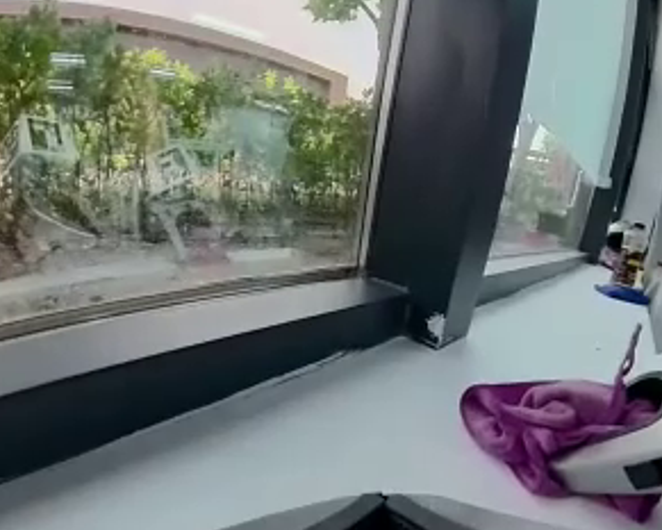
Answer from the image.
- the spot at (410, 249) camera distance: 0.360 m
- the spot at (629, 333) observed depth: 0.487 m
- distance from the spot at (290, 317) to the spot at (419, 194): 0.187 m
